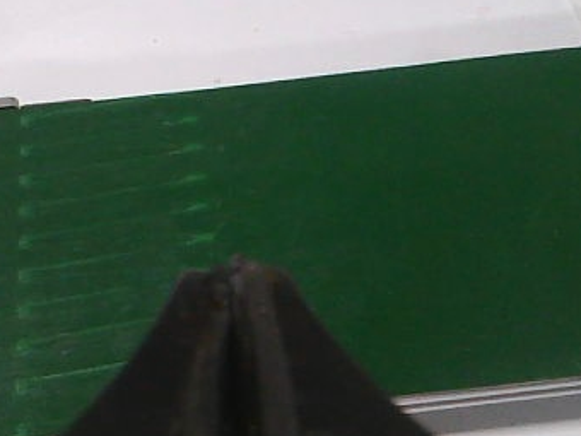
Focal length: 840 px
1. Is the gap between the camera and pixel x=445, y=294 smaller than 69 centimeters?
yes
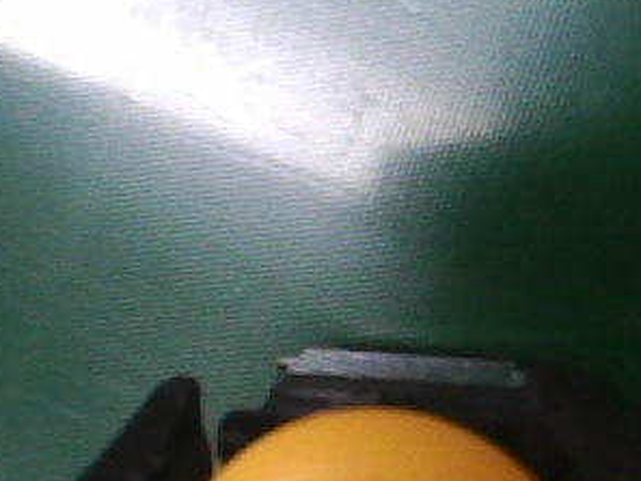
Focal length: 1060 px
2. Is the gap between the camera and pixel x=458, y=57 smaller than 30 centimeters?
yes
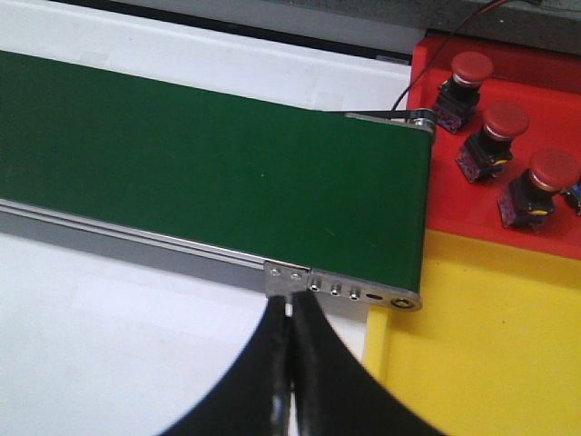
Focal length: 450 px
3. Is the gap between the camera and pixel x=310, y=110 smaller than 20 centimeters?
no
